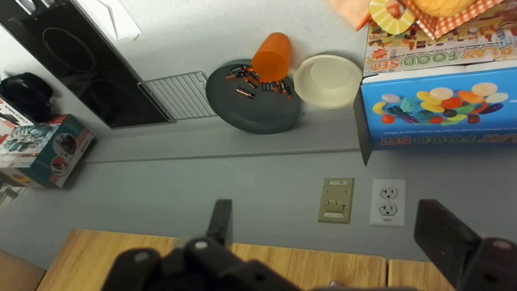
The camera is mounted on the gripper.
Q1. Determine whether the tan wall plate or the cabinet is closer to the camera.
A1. cabinet

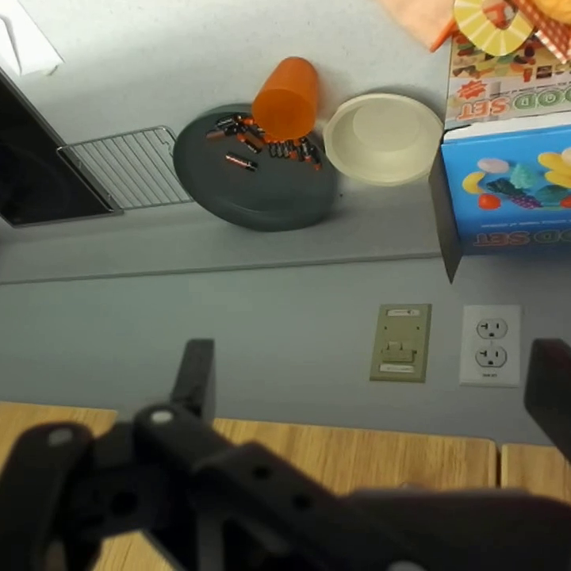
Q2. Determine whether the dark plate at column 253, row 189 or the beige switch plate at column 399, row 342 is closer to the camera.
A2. beige switch plate

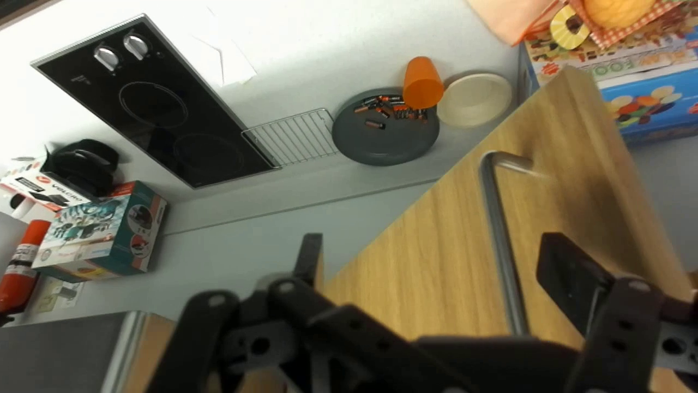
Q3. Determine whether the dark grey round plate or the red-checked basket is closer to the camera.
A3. red-checked basket

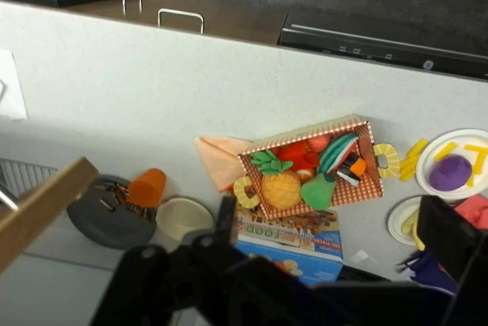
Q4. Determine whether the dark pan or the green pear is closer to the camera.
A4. green pear

